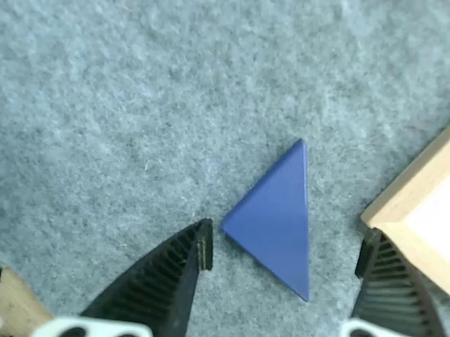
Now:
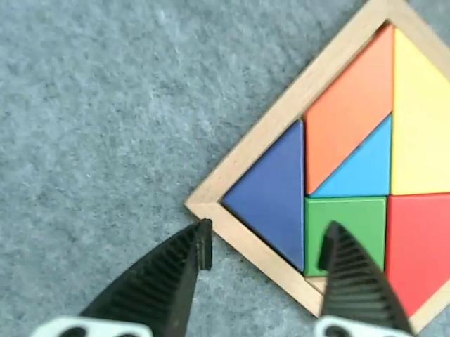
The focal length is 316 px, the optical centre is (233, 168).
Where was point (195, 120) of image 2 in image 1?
[375, 125]
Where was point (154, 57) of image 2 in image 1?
[332, 55]
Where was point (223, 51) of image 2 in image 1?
[412, 43]
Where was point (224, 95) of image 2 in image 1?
[411, 94]
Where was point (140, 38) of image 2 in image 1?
[317, 34]
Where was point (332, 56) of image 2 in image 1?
out of view
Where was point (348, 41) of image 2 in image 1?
out of view
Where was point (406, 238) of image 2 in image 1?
out of view
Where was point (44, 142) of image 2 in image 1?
[206, 154]
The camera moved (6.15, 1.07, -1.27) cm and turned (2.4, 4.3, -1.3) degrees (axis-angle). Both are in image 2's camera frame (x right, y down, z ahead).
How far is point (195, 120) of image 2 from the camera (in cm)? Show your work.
In image 1: (375, 125)
Lens distortion: small
Without the rotation = (375, 125) rotated by (-2.4, -4.3, 1.3) degrees = (348, 142)
Parallax in x = 348 − 195 = 153 px
Pixels from centre = 348 − 233 = 115 px
Depth = (focal length × move right − pixels from centre × move ahead) ÷ parallax = (316 × 6.15 − 115 × (-1.27)) ÷ 153 = (1943.4 − (-146.05)) ÷ 153 = 2089.45 ÷ 153 = 13.7 cm
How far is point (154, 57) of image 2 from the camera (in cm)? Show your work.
In image 1: (332, 55)
Lens distortion: small
Without the rotation = (332, 55) rotated by (-2.4, -4.3, 1.3) degrees = (308, 74)
Parallax in x = 308 − 154 = 154 px
Pixels from centre = 308 − 233 = 75 px
Depth = (focal length × move right − pixels from centre × move ahead) ÷ parallax = (316 × 6.15 − 75 × (-1.27)) ÷ 154 = (1943.4 − (-95.25)) ÷ 154 = 2038.65 ÷ 154 = 13.2 cm
